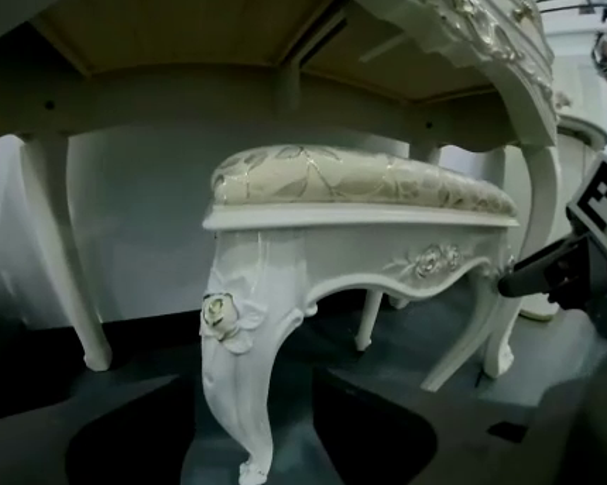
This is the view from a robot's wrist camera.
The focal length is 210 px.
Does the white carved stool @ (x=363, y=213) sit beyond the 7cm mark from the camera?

yes

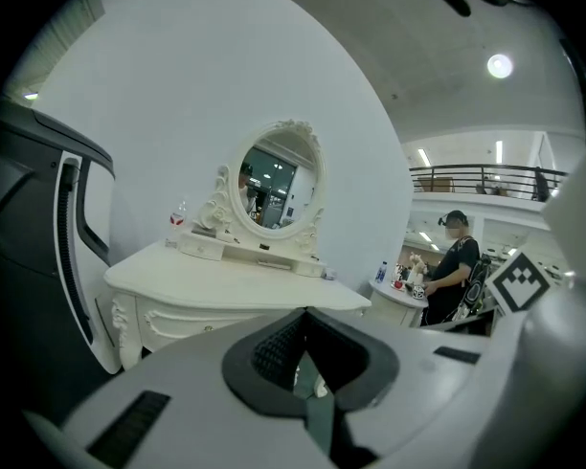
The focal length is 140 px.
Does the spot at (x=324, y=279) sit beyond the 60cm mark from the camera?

yes

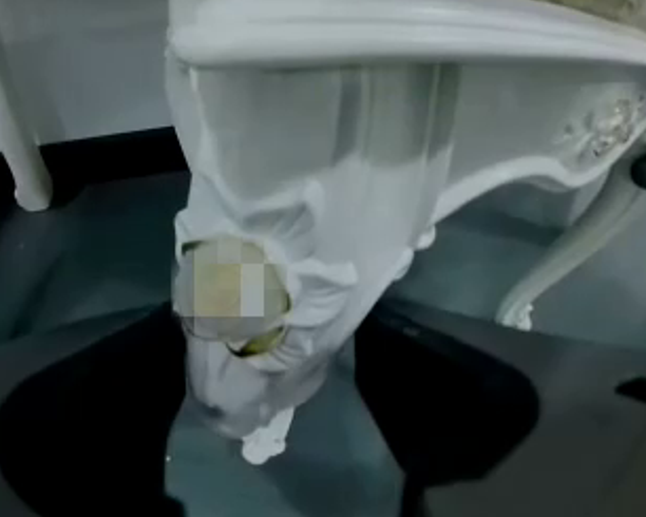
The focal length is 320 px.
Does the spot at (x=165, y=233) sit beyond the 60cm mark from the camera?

no

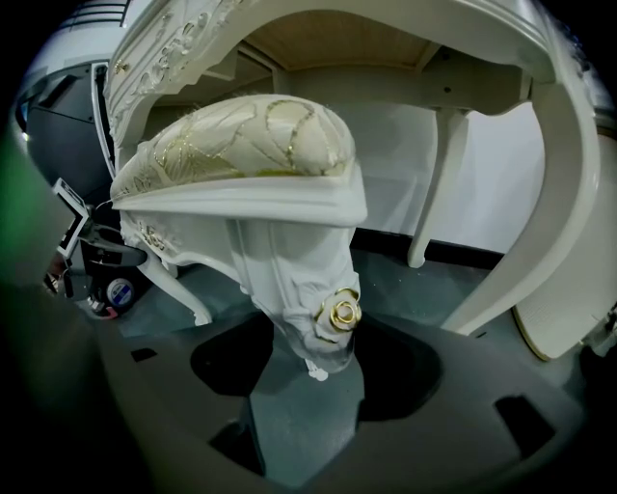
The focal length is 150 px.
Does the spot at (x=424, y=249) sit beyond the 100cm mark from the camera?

no

